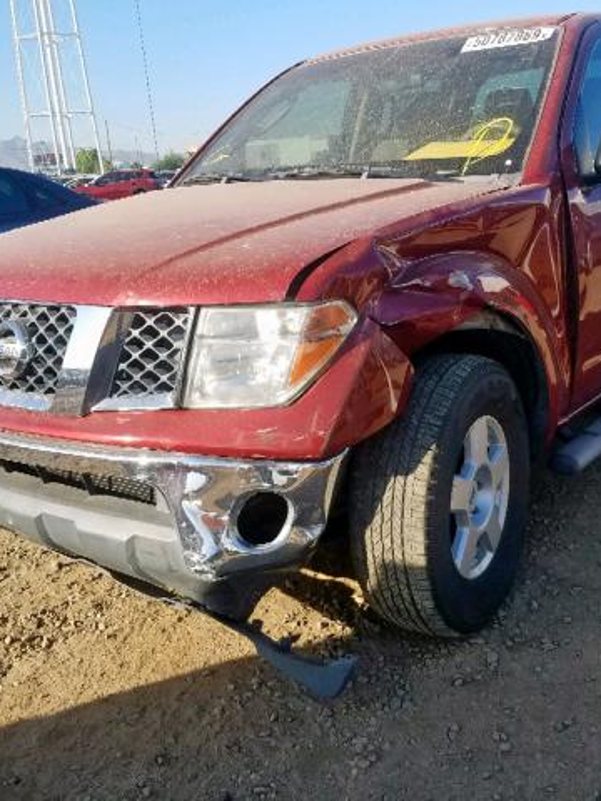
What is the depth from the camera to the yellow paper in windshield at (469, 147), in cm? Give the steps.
Opposite edges: (406, 160), (514, 122)
Physical span across the view ≈ 38.8 cm
Span in the image = √((514 − 406)² + (160 − 122)²) = 114 px
Focal length ≈ 830 px
Distance = focal length × physical span ÷ span in the image = 830 × 38.8 ÷ 114 = 282.5 cm
